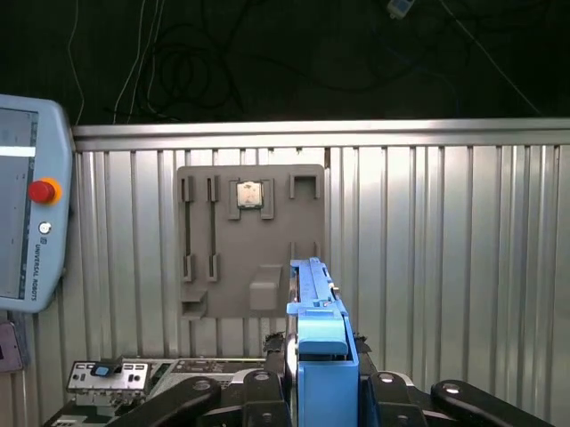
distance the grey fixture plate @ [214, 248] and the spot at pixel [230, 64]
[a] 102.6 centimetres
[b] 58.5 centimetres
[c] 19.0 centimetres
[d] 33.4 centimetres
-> a
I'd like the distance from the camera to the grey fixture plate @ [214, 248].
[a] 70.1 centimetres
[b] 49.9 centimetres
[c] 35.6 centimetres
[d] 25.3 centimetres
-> b
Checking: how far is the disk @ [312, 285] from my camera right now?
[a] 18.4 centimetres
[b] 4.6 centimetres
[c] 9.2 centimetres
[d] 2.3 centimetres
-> a
